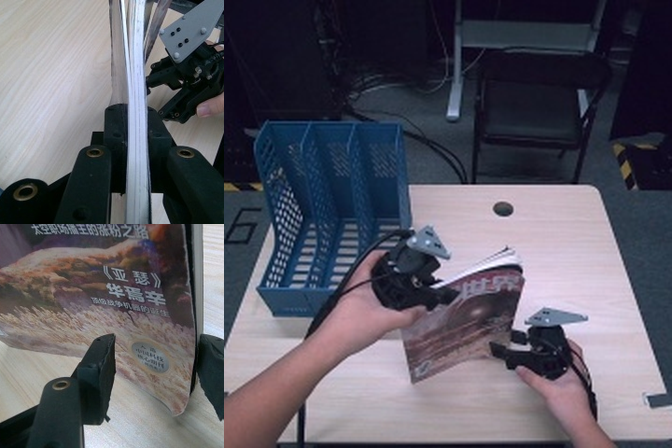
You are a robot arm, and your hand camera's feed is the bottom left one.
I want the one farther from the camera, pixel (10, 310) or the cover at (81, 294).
Pixel (10, 310)

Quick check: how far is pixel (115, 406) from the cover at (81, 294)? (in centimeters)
Approximately 8.8 centimeters

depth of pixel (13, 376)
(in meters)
Approximately 0.195 meters

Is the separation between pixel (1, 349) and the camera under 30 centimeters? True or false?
True

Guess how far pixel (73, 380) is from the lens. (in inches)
Approximately 2.8 inches

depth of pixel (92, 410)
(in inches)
Approximately 2.9 inches

